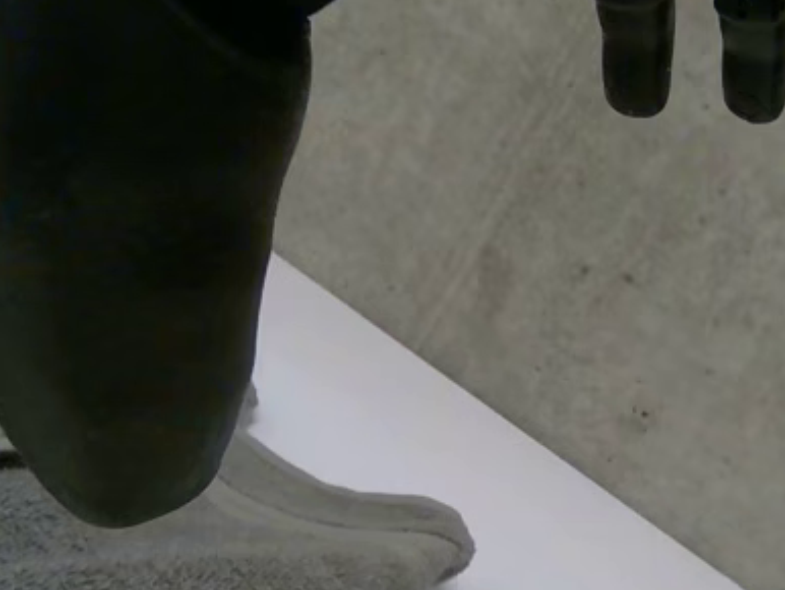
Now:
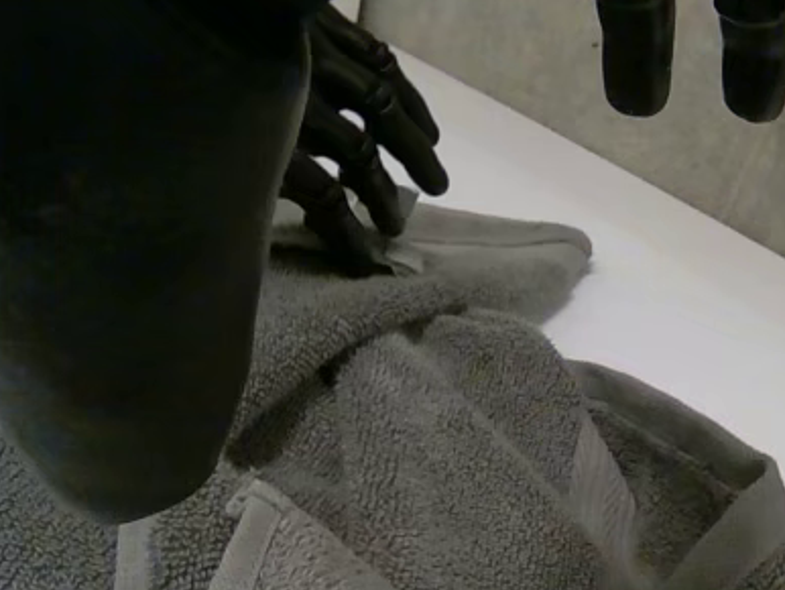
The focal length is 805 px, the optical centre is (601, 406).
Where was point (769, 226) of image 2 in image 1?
[465, 365]
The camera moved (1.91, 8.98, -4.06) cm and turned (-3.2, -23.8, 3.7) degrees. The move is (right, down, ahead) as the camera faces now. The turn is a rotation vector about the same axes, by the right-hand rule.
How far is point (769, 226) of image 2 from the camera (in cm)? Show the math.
Same point in image 1: (465, 365)
Lens distortion: small
Corrected for the turn = (465, 365) rotated by (3.2, 23.8, -3.7) degrees = (801, 316)
Parallax in y = 316 − 226 = 90 px
Pixels from centre = 316 − 406 = -90 px
Depth = (focal length × move down − pixels from centre × move ahead) / parallax = (805 × 8.98 − (-90) × (-4.06)) / 90 = (7228.9 − 365.4) / 90 = 6863.5 / 90 = 76.3 cm
